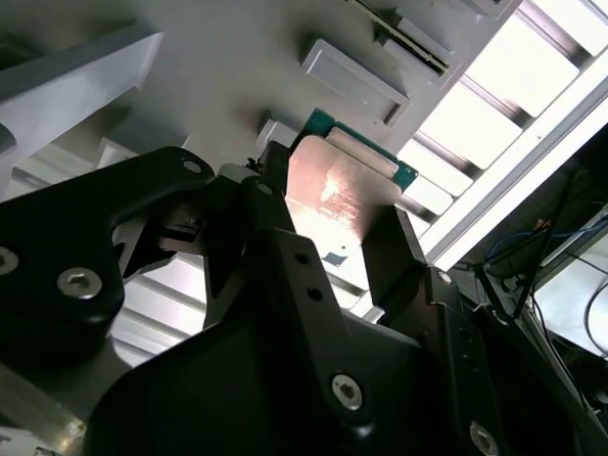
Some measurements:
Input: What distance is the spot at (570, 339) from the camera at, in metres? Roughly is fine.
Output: The camera is 1.35 metres from the spot at (570, 339).
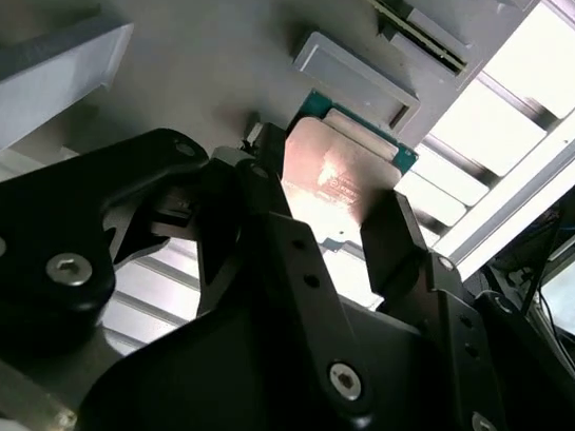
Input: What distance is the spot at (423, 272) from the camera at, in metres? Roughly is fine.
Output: The camera is 0.11 metres from the spot at (423, 272).
